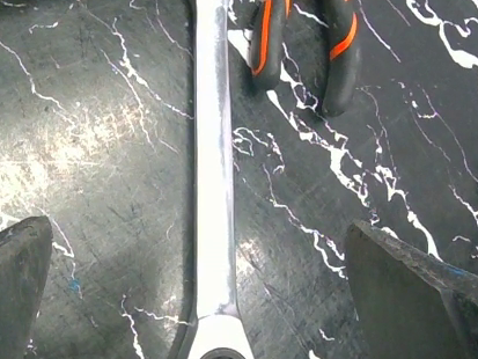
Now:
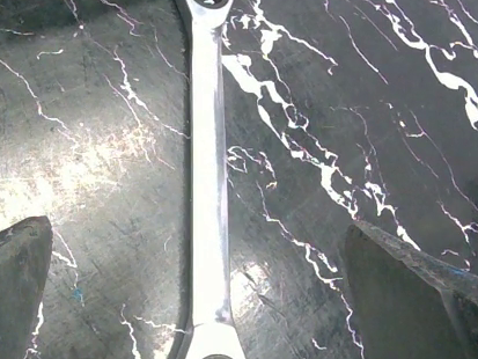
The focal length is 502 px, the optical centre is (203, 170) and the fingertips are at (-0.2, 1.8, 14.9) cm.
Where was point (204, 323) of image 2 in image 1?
[208, 315]
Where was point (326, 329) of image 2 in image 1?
[335, 319]
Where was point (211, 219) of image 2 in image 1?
[216, 208]
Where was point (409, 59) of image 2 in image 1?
[422, 36]
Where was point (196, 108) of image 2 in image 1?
[199, 86]
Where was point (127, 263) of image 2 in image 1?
[128, 252]
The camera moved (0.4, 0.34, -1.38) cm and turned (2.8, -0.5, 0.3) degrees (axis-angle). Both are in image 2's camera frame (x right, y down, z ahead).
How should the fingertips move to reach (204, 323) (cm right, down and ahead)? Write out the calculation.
Match in image 1: (208, 315)
Lens distortion: small
Corrected for the turn = (208, 315) rotated by (-2.8, 0.5, -0.3) degrees = (213, 342)
Disparity in y = 342 − 323 = 19 px
Pixels from centre = 342 − 170 = 172 px
Depth = (focal length × move down − pixels from centre × move ahead) / disparity = (502 × 0.34 − 172 × (-1.38)) / 19 = (170.68 − (-237.36)) / 19 = 408.04 / 19 = 21.5 cm
Right of the camera = (x − centre x) × depth / focal length = (204 − 203) × 21.5 / 502 = 0.0 cm
Down from the camera = (y − centre y) × depth / focal length = (323 − 170) × 21.5 / 502 = 6.6 cm
Offset = (right, down, depth) − fingertips = (0.0, 6.6, 21.5) − (-0.2, 1.8, 14.9) = (0.2, 4.8, 6.6) cm
Between the fingers? no
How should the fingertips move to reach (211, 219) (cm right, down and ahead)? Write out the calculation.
Match in image 1: (216, 208)
Lens distortion: small, but there's too little parallax to triangulate reliably
Depth ≈ 23.8 cm
Right of the camera = (x − centre x) × depth / focal length = (211 − 203) × 23.8 / 502 = 0.4 cm
Down from the camera = (y − centre y) × depth / focal length = (219 − 170) × 23.8 / 502 = 2.3 cm
Offset = (right, down, depth) − fingertips = (0.4, 2.3, 23.8) − (-0.2, 1.8, 14.9) = (0.6, 0.5, 8.9) cm
Between the fingers? no
